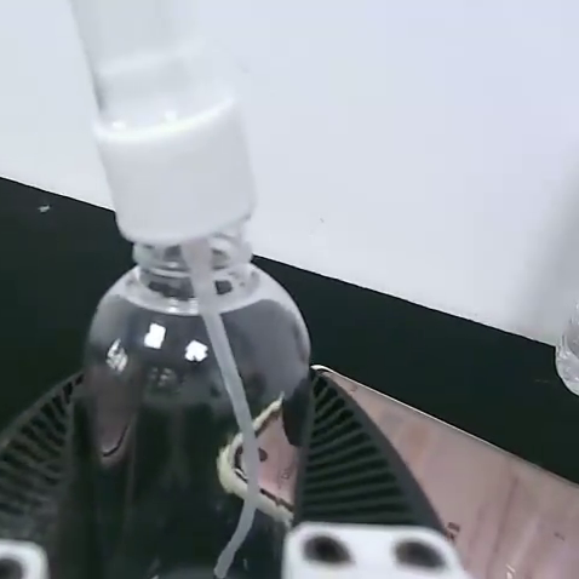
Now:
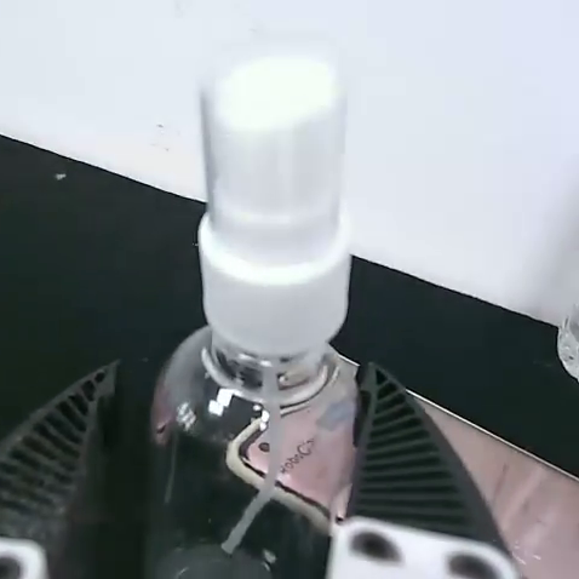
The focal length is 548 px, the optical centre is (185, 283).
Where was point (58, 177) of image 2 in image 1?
[42, 209]
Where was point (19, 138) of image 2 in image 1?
[4, 176]
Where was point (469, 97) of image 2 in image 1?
[449, 119]
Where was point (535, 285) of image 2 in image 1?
[529, 305]
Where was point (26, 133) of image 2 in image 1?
[10, 172]
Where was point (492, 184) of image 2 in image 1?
[477, 204]
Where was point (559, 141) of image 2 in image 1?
[541, 158]
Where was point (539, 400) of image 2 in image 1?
[543, 418]
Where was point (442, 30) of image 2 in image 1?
[419, 55]
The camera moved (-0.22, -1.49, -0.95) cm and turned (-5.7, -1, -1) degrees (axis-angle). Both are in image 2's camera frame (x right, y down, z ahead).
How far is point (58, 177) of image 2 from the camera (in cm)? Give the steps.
Match in image 1: (42, 209)
Lens distortion: small
Without the rotation = (42, 209) rotated by (5.7, 1, 1) degrees = (51, 151)
Disparity in y = 151 - 177 = -26 px
Pixels from centre = 151 - 283 = -132 px
Depth = (focal length * move down - pixels from centre * move ahead) / disparity = (548 * (-1.49) - (-132) * (-0.95)) / (-26) = (-816.52 - 125.4) / (-26) = -941.92 / (-26) = 36.2 cm
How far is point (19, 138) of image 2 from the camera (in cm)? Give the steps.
Match in image 1: (4, 176)
Lens distortion: small
Without the rotation = (4, 176) rotated by (5.7, 1, 1) degrees = (13, 116)
Disparity in y = 116 - 138 = -22 px
Pixels from centre = 116 - 283 = -167 px
Depth = (focal length * move down - pixels from centre * move ahead) / disparity = (548 * (-1.49) - (-167) * (-0.95)) / (-22) = (-816.52 - 158.65) / (-22) = -975.17 / (-22) = 44.3 cm
